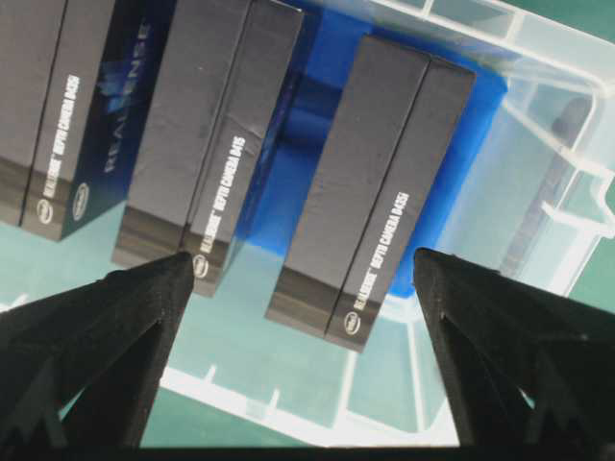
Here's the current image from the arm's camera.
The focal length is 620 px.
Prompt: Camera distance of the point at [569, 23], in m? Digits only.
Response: 0.349

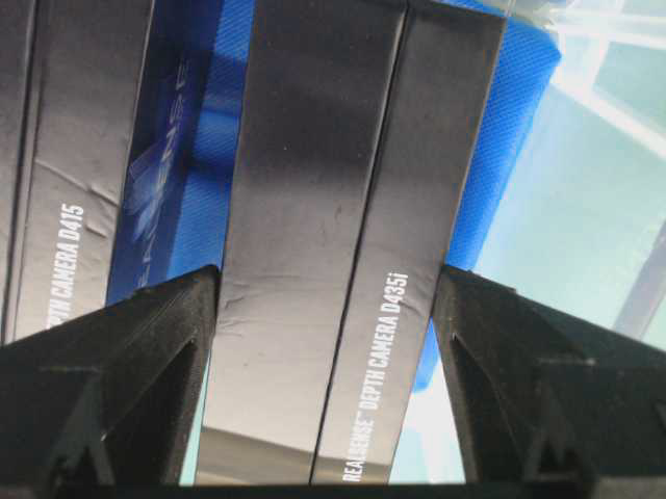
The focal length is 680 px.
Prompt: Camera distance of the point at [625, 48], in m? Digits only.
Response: 0.174

